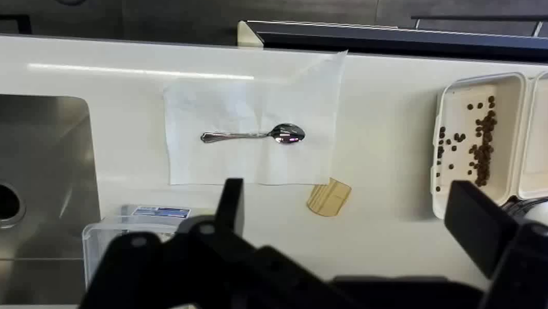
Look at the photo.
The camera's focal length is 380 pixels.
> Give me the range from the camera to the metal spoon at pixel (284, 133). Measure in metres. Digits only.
0.625
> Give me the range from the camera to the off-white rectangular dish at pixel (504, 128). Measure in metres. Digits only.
0.636
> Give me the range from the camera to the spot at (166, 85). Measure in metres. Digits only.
0.588
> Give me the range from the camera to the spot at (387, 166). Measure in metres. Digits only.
0.669
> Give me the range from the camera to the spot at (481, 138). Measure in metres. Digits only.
0.656
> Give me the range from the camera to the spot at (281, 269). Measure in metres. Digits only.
0.091
